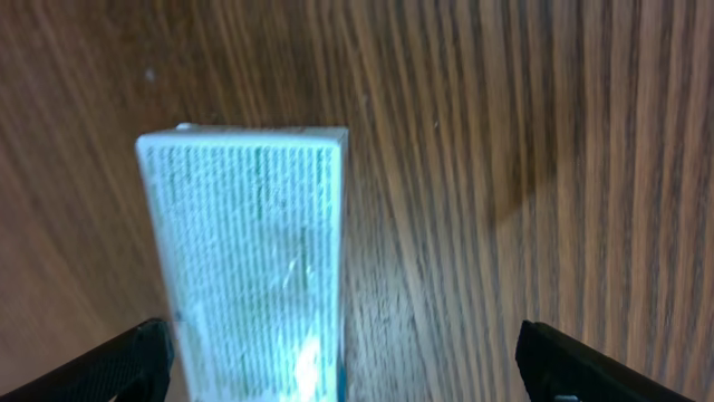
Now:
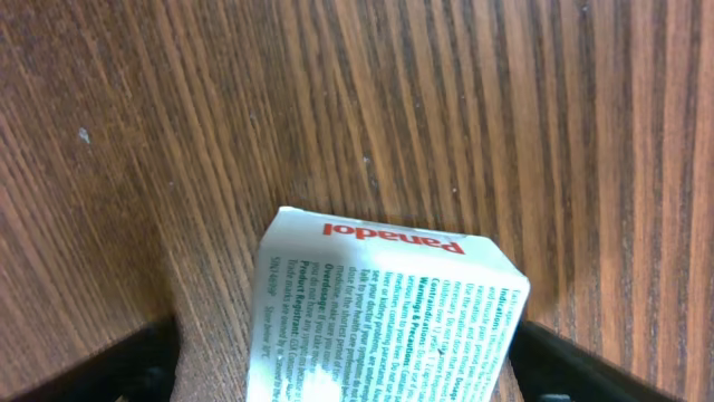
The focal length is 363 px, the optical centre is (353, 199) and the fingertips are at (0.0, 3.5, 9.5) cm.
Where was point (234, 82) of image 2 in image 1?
[263, 33]
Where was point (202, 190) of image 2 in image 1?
[237, 121]
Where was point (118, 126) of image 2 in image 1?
[175, 68]
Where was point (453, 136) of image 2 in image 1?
[435, 80]
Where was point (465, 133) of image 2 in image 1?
[445, 77]
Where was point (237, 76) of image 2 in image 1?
[265, 29]
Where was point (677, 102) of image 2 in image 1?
[622, 55]
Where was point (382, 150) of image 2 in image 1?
[378, 90]
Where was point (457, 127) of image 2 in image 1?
[439, 72]
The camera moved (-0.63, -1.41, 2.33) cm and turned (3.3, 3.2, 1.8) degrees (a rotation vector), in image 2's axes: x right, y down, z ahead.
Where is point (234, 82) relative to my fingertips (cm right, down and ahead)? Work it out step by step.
Same point in image 1: (263, 33)
Lens distortion: small
Without the rotation = (263, 33) rotated by (-3.3, -3.2, -1.8) degrees = (239, 58)
Disparity in y = 58 − 82 = -24 px
Pixels from centre = 58 − 199 = -141 px
Depth = (focal length × move down − pixels from centre × move ahead) ÷ disparity = (363 × (-1.41) − (-141) × 2.33) ÷ (-24) = (-511.83 − (-328.53)) ÷ (-24) = -183.3 ÷ (-24) = 7.6 cm
Right of the camera = (x − centre x) × depth ÷ focal length = (234 − 353) × 7.6 ÷ 363 = -2.5 cm
Down from the camera = (y − centre y) × depth ÷ focal length = (82 − 199) × 7.6 ÷ 363 = -2.4 cm
From the fingertips = (right, down, depth) − fingertips = (-2.5, -2.4, 7.6) − (0.0, 3.5, 9.5) = (-2.5, -5.9, -1.9) cm
Between the fingers? no
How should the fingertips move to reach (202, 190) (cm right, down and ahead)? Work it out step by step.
Same point in image 1: (237, 121)
Lens distortion: small
Without the rotation = (237, 121) rotated by (-3.3, -3.2, -1.8) degrees = (213, 145)
Disparity in y = 145 − 190 = -45 px
Pixels from centre = 145 − 199 = -54 px
Depth = (focal length × move down − pixels from centre × move ahead) ÷ disparity = (363 × (-1.41) − (-54) × 2.33) ÷ (-45) = (-511.83 − (-125.82)) ÷ (-45) = -386.01 ÷ (-45) = 8.6 cm
Right of the camera = (x − centre x) × depth ÷ focal length = (202 − 353) × 8.6 ÷ 363 = -3.6 cm
Down from the camera = (y − centre y) × depth ÷ focal length = (190 − 199) × 8.6 ÷ 363 = -0.2 cm
From the fingertips = (right, down, depth) − fingertips = (-3.6, -0.2, 8.6) − (0.0, 3.5, 9.5) = (-3.6, -3.7, -0.9) cm
Between the fingers? no
